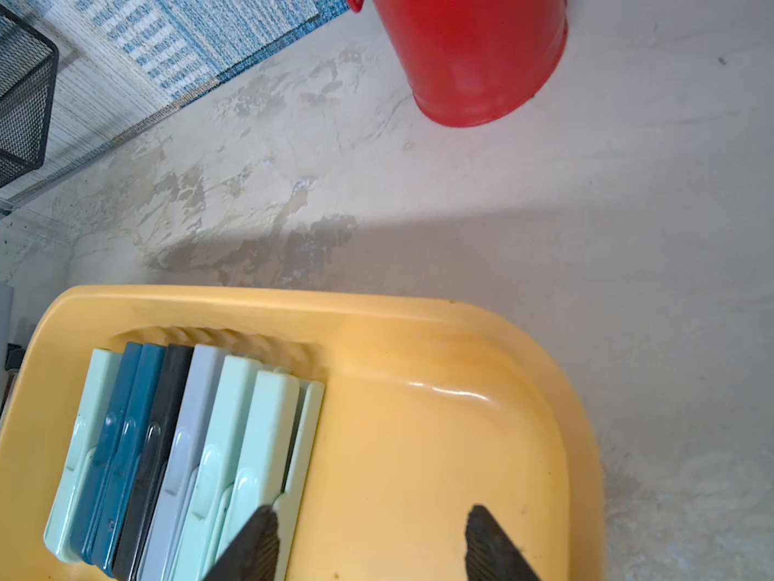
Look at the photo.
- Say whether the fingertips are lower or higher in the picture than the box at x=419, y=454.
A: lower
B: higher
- A: lower
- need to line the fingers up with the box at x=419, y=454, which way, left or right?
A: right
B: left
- A: right
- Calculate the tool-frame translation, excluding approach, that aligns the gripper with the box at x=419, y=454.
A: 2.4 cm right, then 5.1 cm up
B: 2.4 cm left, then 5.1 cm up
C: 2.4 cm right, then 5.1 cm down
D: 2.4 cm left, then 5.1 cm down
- C: 2.4 cm right, then 5.1 cm down
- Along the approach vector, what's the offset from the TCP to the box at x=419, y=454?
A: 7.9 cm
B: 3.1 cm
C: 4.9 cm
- A: 7.9 cm
